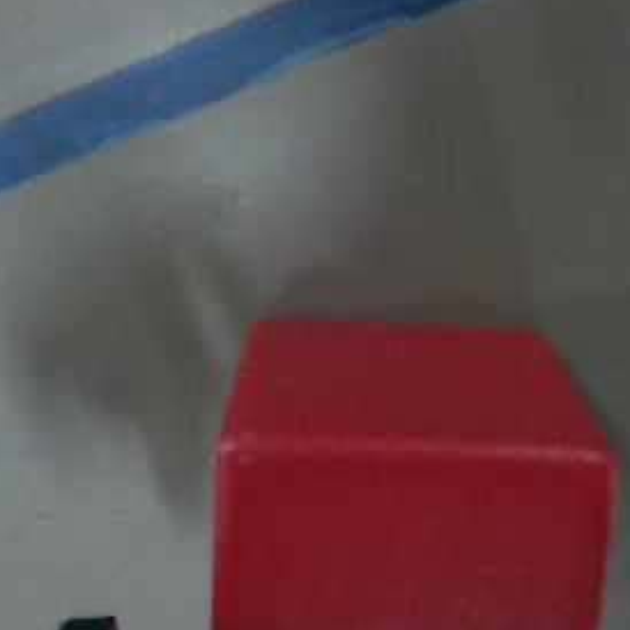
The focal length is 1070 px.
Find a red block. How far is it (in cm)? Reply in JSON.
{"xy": [419, 472], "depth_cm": 12.9}
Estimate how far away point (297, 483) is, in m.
0.13
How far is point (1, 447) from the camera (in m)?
0.18
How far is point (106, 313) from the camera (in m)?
0.17
